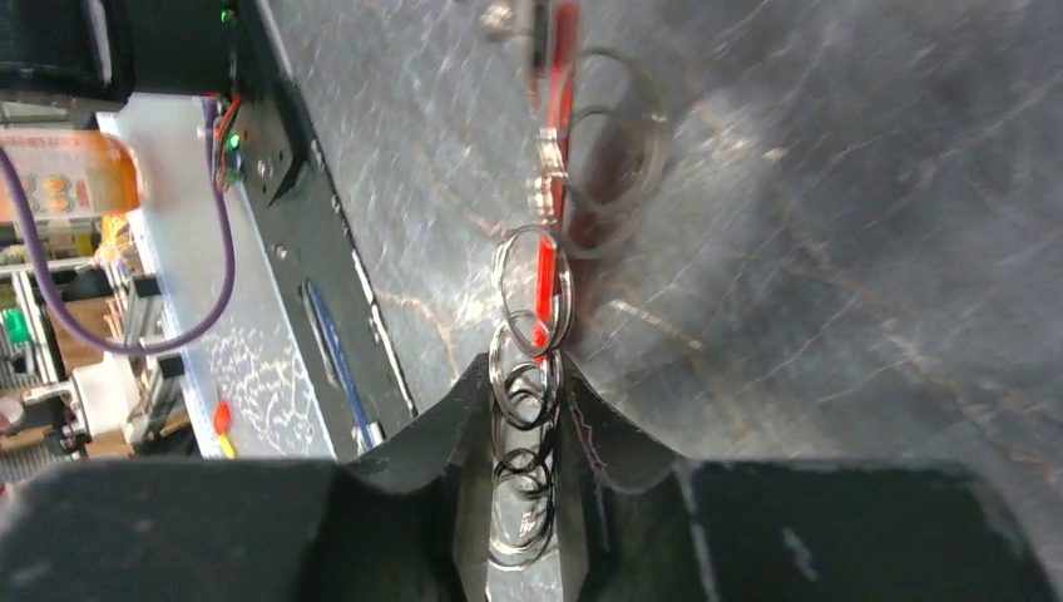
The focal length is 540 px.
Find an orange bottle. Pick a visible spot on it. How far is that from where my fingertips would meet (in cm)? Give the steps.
Where the fingertips would meet: at (523, 364), depth ≈ 15.0 cm
Orange bottle: at (75, 166), depth ≈ 57.2 cm
Forward = object depth − fingertip depth = 57.2 − 15.0 = 42.2 cm
Right of the fingertips ≈ -48.2 cm
Down from the fingertips ≈ -16.2 cm
Total distance = √(forward² + right² + down²) = √(42.2² + (-48.2)² + (-16.2)²) = 66.1 cm
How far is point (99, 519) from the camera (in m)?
0.03
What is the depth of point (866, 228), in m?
0.12
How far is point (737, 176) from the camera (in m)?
0.14
